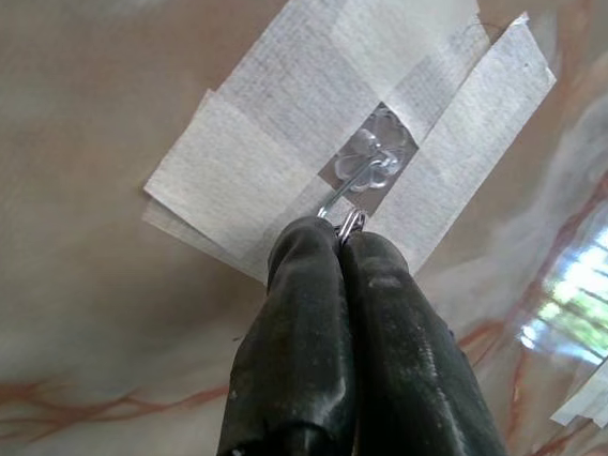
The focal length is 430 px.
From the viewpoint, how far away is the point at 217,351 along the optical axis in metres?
0.14

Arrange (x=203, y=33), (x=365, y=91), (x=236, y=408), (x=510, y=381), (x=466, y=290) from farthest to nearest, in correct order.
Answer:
(x=510, y=381), (x=466, y=290), (x=365, y=91), (x=203, y=33), (x=236, y=408)

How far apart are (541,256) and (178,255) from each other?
16.0cm

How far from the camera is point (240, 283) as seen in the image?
12.6cm

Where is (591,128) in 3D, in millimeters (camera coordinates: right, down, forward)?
(111, -38, 167)

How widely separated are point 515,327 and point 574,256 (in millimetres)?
43

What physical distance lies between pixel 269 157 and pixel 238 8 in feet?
0.12

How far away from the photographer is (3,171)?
8.4 centimetres

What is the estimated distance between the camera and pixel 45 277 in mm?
99

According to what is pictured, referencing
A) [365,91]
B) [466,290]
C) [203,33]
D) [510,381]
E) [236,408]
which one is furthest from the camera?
[510,381]

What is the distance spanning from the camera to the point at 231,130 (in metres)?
0.10

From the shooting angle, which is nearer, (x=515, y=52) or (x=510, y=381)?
(x=515, y=52)

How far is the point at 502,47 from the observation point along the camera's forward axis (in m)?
0.13

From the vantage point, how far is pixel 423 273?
164 mm

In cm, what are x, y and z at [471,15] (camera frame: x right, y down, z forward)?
(4.5, -5.7, 11.6)

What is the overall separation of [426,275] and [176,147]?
0.11 metres

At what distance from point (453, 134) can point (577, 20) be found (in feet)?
0.17

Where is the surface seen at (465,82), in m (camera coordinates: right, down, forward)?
(0.047, -0.043, 0.126)

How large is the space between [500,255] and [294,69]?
0.406 ft

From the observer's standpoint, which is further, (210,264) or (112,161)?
(210,264)

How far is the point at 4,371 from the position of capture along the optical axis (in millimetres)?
108

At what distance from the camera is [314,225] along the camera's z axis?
0.368 feet
